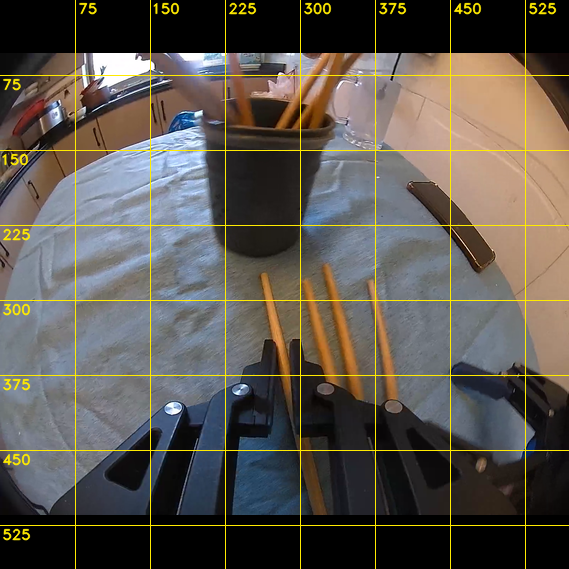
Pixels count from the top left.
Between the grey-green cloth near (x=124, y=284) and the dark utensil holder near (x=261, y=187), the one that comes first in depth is the dark utensil holder.
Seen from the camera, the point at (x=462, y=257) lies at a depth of 20.0cm.
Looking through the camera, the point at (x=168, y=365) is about 11.6cm away.
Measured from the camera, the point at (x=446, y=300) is 16.4cm away.
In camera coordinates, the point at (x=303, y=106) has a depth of 11.0cm.
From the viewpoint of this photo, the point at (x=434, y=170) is 37.1cm away.
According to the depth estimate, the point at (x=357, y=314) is 14.8cm from the camera.
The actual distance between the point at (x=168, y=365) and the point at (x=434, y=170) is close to 60.3cm.
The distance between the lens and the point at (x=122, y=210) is 18.1cm.
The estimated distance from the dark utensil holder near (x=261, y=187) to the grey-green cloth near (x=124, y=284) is 12.7cm.
